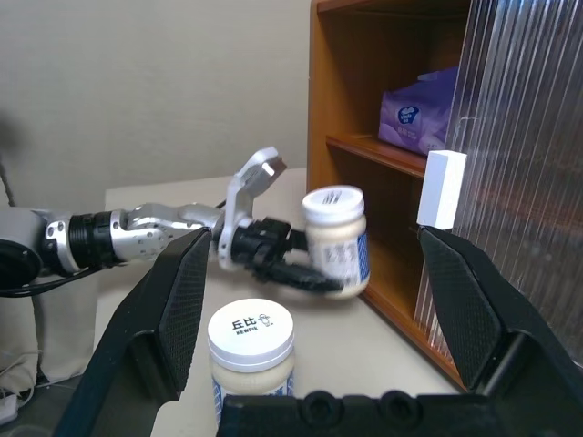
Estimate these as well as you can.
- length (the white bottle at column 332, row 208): 101 millimeters
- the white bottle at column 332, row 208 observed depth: 297 millimeters
